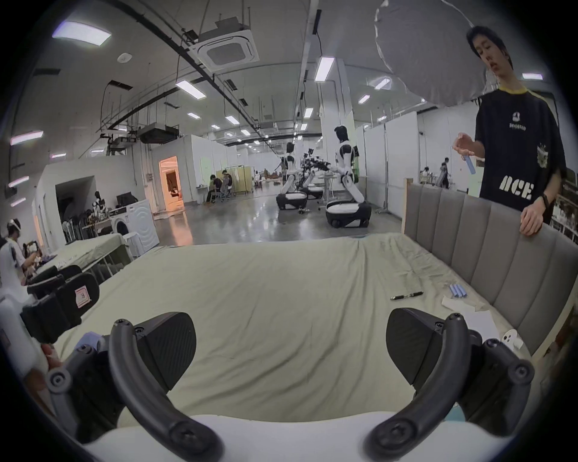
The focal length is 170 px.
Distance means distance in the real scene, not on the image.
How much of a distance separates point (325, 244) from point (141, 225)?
2.85 metres

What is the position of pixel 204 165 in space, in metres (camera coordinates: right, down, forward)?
(-3.836, -2.990, 6.808)

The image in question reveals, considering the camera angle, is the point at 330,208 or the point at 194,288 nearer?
the point at 194,288

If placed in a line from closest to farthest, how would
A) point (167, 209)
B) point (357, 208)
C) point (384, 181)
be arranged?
1. point (357, 208)
2. point (384, 181)
3. point (167, 209)

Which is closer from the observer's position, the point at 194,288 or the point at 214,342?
the point at 214,342

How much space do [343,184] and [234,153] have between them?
6.63 m

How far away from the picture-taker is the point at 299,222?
3.10 meters

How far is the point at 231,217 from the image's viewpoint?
409.0 cm

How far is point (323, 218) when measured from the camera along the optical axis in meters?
3.15

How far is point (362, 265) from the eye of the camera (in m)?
0.74

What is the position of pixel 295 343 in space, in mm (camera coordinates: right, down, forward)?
(19, 303, 400)

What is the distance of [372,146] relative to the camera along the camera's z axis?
3.22 meters

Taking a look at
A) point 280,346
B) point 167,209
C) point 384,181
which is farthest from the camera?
point 167,209

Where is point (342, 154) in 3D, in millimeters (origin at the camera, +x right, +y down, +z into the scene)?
(765, -1091, 2206)

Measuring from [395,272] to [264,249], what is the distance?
712mm

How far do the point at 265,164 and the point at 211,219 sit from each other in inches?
180.48

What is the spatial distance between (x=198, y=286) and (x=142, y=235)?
2.47 m

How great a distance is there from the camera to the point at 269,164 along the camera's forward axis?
757.9cm

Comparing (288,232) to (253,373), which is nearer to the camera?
(253,373)

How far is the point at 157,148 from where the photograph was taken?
5.66 m

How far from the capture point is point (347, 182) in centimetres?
243.7

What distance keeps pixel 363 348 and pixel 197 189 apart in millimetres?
7691

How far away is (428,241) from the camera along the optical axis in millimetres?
735
